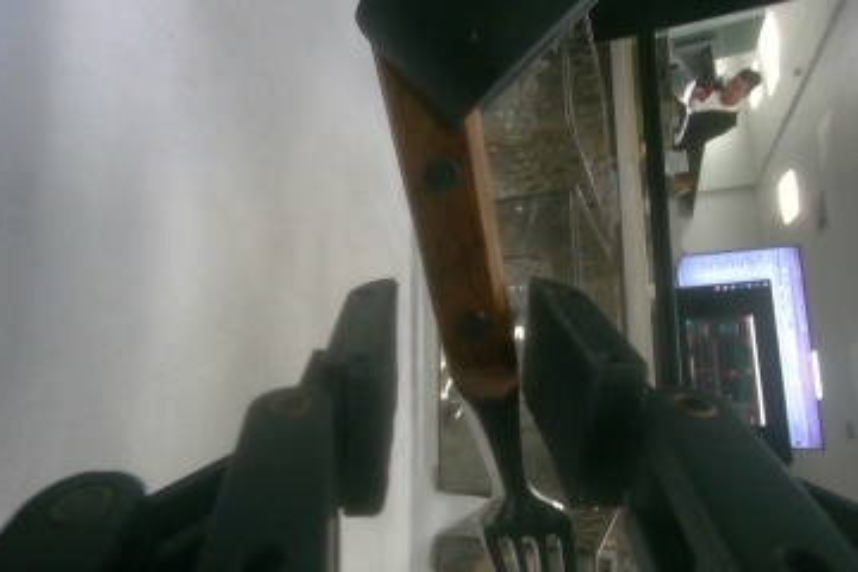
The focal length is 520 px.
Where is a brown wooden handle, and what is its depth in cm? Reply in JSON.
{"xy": [439, 148], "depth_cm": 8.1}
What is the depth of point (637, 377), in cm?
6.6
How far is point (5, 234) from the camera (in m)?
0.095
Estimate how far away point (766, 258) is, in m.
2.339
